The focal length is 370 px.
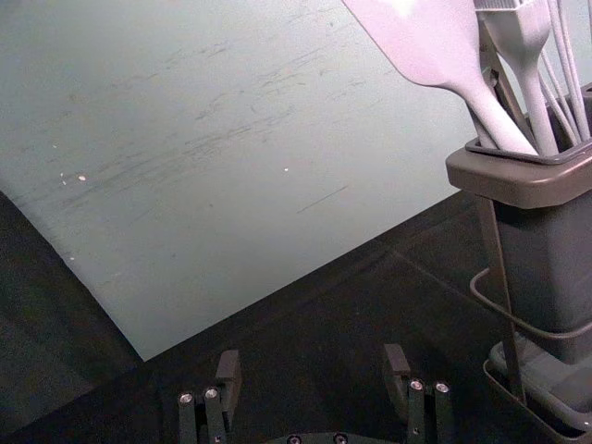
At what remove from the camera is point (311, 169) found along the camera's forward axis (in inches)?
27.89

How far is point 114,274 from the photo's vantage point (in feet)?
2.109

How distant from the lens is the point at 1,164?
54.5 cm

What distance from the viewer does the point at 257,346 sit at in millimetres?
369

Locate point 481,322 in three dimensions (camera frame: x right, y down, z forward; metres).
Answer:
(0.152, 0.087, 0.299)

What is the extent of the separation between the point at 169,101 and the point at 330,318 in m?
0.443

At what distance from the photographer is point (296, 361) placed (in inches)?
13.17

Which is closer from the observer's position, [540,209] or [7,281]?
[540,209]

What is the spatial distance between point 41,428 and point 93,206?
339 mm

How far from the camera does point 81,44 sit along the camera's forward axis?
53.4 cm

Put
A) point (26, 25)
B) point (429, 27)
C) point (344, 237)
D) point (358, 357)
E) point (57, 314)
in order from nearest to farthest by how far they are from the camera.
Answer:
point (429, 27) → point (358, 357) → point (26, 25) → point (57, 314) → point (344, 237)

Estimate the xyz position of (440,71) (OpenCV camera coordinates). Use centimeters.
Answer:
(5.8, -5.9, 14.8)

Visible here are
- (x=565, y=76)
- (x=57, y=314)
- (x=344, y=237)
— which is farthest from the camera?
(x=344, y=237)

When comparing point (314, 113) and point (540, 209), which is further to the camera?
point (314, 113)

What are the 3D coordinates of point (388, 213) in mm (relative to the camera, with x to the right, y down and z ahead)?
(198, -7, 797)

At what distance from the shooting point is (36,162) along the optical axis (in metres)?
0.559

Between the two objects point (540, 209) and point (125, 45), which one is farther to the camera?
point (125, 45)

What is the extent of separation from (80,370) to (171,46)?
0.541 meters

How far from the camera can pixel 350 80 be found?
68.4cm

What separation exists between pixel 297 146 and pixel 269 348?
1.374 feet

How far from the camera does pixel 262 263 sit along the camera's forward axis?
2.398 feet

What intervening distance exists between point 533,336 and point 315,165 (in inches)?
21.55

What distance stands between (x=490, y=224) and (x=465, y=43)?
8.5 cm
